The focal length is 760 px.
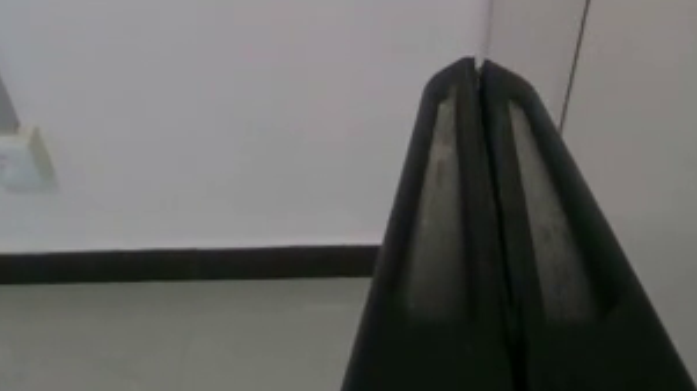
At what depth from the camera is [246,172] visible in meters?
1.127

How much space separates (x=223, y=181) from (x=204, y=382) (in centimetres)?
31.0

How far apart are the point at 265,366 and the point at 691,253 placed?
2.234 feet

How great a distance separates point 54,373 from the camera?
3.986 ft

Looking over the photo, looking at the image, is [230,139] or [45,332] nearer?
[230,139]

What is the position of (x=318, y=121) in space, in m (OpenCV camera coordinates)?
(-0.040, -0.105, 1.051)

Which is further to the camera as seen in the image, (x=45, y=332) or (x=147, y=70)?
(x=45, y=332)

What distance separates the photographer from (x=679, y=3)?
528 millimetres

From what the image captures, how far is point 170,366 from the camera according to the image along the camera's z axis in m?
1.214

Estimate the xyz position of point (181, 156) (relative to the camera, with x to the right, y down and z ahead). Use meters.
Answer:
(-0.235, -0.059, 1.102)

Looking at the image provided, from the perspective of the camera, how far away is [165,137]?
3.524 feet

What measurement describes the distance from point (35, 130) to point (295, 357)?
0.505 m

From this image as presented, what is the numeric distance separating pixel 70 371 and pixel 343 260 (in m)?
0.445

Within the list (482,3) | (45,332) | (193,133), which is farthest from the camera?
(45,332)

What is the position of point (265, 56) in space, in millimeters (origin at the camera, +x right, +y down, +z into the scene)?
(-105, -180, 967)

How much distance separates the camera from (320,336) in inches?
48.41

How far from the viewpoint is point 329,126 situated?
1.058 metres

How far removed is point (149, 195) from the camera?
3.826 feet

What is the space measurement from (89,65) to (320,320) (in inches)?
21.05

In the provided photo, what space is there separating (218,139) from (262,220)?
18.3 cm

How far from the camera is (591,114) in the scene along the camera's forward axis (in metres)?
0.610

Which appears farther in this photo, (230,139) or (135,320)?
(135,320)

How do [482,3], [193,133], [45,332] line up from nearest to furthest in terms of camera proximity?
[482,3] → [193,133] → [45,332]
